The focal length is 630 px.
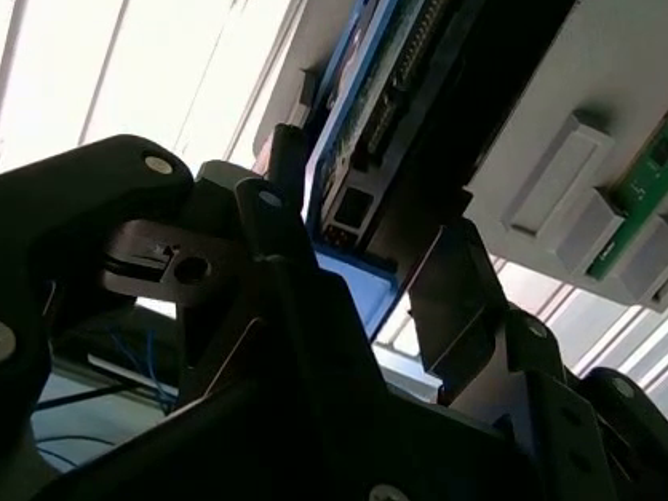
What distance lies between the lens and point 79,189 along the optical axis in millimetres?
91

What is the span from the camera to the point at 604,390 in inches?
4.65

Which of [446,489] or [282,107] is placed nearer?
[446,489]

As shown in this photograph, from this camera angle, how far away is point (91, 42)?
0.258 m

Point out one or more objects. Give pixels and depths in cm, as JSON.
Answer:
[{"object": "disk", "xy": [483, 11], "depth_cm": 10.3}]

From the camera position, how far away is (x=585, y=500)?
78 millimetres

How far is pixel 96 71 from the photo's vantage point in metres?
0.265

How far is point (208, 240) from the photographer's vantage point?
10.5 centimetres

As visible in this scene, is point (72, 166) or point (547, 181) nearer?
point (72, 166)

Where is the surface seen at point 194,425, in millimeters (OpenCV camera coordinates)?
(-16, 20, 73)

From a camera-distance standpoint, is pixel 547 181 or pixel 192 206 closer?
pixel 192 206

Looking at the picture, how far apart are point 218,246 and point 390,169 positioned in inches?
1.40

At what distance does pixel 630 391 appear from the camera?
0.120m

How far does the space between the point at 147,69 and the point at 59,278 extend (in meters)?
0.196

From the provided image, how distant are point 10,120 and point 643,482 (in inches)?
10.96

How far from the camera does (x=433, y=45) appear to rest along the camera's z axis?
0.349ft

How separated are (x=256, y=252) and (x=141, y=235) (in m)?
0.019

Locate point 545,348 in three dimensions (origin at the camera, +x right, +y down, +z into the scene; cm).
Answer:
(3.9, 1.8, 11.6)
